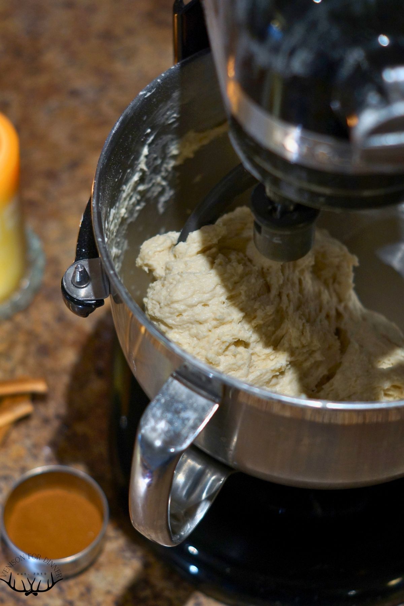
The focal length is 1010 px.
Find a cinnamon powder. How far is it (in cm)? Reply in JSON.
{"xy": [53, 515], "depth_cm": 64.7}
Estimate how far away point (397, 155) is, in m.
0.441
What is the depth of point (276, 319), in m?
0.613
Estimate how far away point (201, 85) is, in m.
0.611
